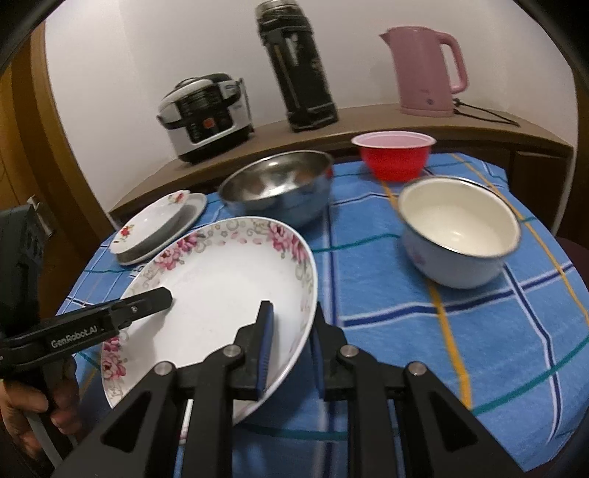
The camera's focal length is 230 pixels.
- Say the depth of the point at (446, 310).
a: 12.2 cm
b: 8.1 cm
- a
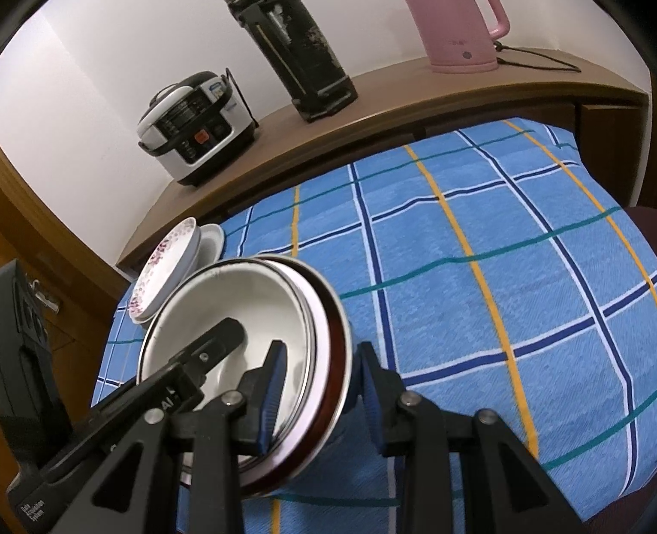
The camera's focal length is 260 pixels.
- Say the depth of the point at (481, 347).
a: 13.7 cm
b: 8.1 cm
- a
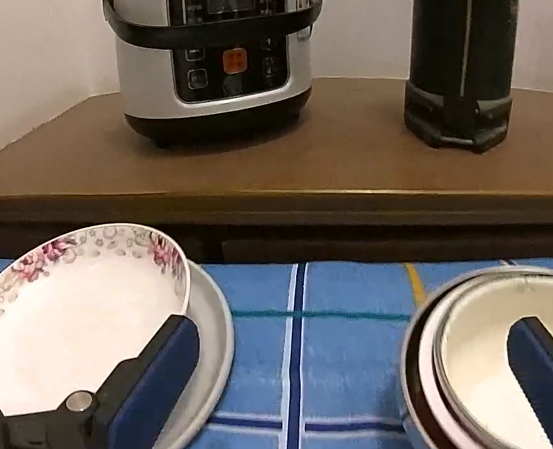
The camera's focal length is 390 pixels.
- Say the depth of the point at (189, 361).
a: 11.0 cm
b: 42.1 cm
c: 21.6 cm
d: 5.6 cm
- a
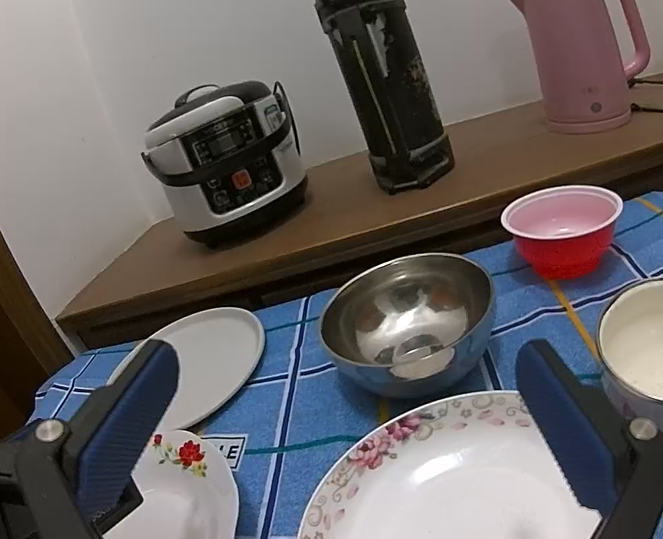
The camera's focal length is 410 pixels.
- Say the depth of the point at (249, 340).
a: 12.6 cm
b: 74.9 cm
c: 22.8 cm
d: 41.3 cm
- d
